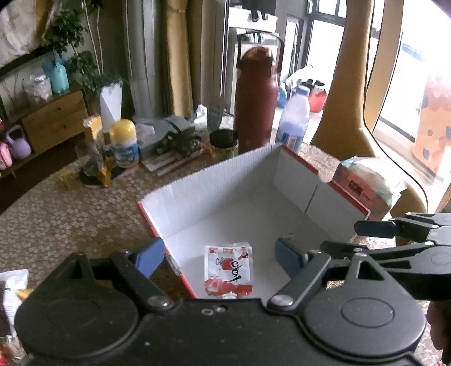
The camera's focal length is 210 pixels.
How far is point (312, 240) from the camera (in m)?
0.347
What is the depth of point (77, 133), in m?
1.243
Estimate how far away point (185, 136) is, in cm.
51.5
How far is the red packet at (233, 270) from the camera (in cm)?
29.0
